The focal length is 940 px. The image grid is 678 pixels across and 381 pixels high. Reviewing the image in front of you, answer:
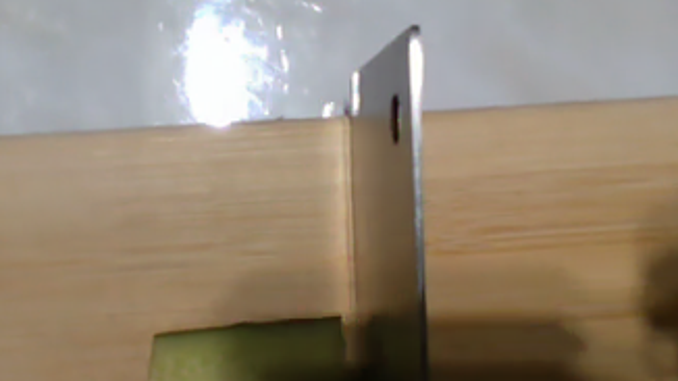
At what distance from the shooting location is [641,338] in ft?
0.868

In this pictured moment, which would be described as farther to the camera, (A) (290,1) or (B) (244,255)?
(A) (290,1)

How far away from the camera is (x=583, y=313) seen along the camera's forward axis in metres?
0.263

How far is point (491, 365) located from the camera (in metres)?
0.260

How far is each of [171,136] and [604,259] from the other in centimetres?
12.1

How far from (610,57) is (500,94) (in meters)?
0.033

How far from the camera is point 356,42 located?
0.276m

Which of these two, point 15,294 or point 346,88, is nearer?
point 15,294

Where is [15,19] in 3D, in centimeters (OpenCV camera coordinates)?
(-9.3, -4.9, 26.6)

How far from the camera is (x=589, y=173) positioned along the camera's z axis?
263 millimetres

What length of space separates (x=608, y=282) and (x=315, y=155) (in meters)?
0.086

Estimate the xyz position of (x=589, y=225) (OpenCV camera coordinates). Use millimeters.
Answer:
(67, 10, 263)

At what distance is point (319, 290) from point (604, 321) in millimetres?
78

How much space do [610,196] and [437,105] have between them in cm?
5.4

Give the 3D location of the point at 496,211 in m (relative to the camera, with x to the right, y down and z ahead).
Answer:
(0.042, 0.006, 0.261)

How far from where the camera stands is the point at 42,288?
0.247m

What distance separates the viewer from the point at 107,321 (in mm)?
249

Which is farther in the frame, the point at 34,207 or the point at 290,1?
the point at 290,1

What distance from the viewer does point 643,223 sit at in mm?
264

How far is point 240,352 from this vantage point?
243 mm
